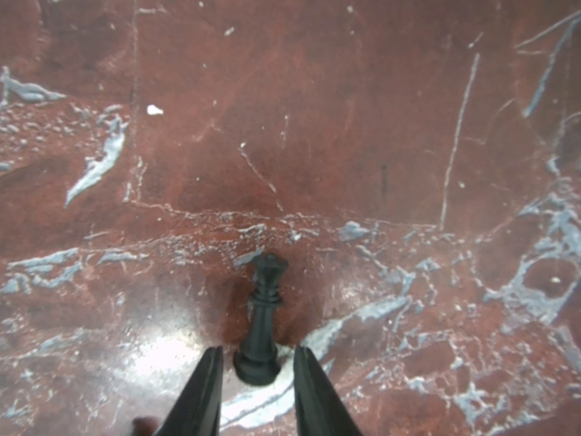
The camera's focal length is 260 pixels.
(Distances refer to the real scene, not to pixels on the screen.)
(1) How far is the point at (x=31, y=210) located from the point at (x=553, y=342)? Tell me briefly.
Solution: Roughly 8.6 inches in a straight line.
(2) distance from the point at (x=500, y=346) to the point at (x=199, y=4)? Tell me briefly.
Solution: Roughly 6.8 inches in a straight line.
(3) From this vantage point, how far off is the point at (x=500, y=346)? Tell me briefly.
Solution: 4.8 inches from the camera.
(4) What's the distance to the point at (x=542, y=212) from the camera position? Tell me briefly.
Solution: About 4.5 inches from the camera.
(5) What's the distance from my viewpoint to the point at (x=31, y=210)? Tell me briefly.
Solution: About 3.4 inches.
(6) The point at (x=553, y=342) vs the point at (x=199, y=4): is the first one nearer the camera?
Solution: nope
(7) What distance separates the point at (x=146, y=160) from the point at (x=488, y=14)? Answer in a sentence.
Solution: It's about 5.3 inches.
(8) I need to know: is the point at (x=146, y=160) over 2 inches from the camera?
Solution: yep
